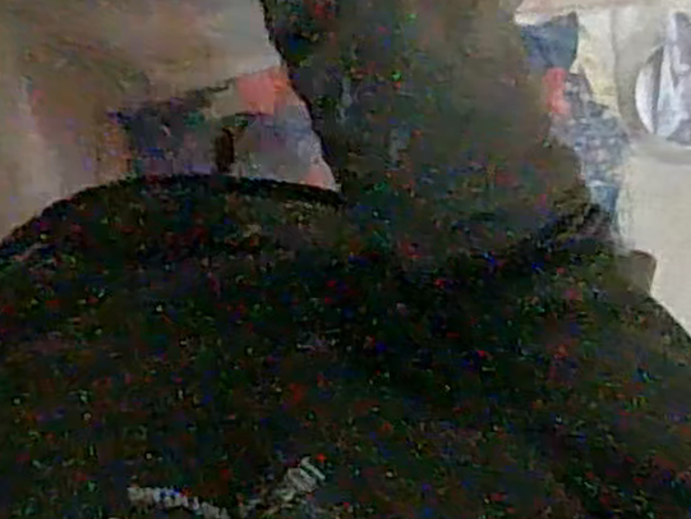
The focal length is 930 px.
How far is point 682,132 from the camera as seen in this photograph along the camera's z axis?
1458mm

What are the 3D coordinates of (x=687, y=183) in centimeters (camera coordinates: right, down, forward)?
(55.8, -12.4, 148.1)

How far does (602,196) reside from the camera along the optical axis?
62.11 inches

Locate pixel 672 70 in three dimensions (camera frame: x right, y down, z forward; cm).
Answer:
(51.7, -29.6, 144.6)

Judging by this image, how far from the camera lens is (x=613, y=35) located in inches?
58.96

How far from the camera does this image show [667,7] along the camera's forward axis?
4.807ft

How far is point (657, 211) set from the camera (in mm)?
1519

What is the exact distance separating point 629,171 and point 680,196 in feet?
0.300

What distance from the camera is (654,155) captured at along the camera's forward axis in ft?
4.887

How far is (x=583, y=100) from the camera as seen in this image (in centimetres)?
148.0

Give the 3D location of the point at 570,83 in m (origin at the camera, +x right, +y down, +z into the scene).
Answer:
(0.354, -0.275, 1.449)

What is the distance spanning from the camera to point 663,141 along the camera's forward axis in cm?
147.8

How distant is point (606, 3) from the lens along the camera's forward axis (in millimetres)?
1508
